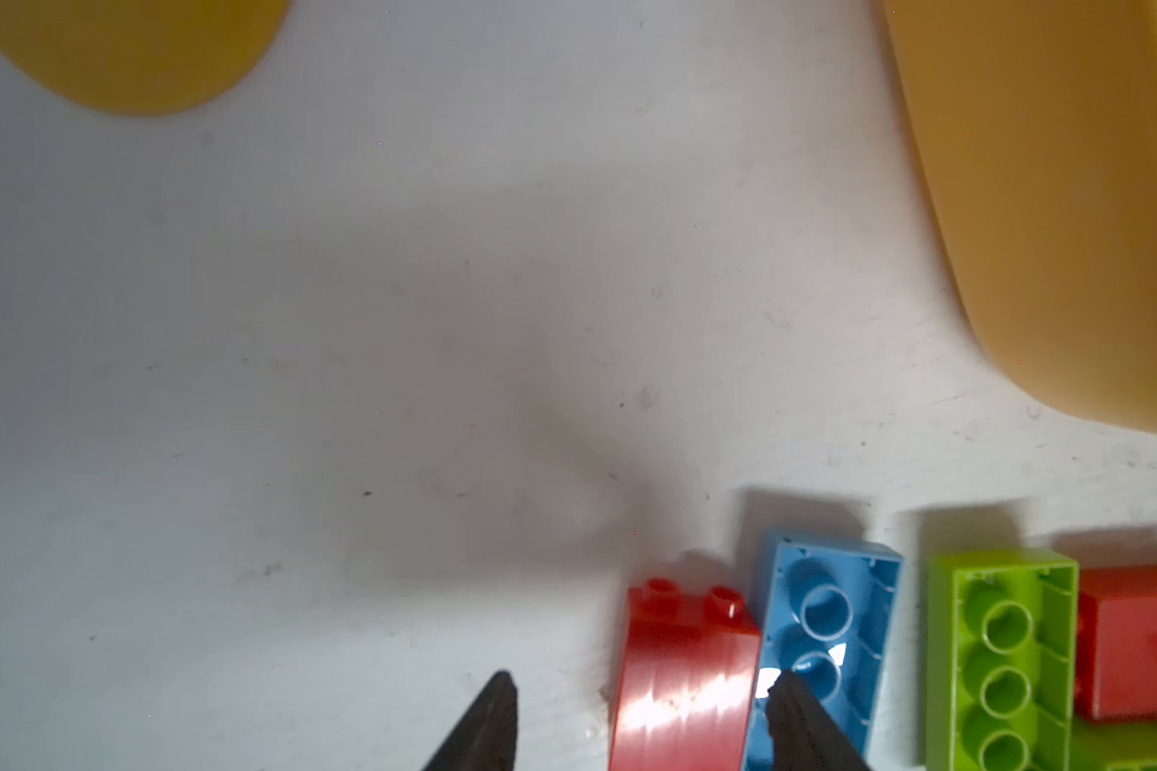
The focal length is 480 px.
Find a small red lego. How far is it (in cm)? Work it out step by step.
Location: (688, 675)
Opposite edges: (620, 676), (752, 691)
Span in pixels = √((752 - 620)² + (691 - 676)²) = 133 px
Actual span ≈ 3.2 cm
Distance from the camera = focal length · actual span / span in pixels = 480 · 3.2 / 133 = 11.5 cm
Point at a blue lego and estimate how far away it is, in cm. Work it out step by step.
Location: (826, 583)
Opposite edges: (758, 664), (877, 686)
Span in pixels = √((877 - 758)² + (686 - 664)²) = 121 px
Actual span ≈ 3.0 cm
Distance from the camera = focal length · actual span / span in pixels = 480 · 3.0 / 121 = 11.9 cm
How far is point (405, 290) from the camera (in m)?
0.117
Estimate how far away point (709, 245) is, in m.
0.119
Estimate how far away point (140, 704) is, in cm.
12.2
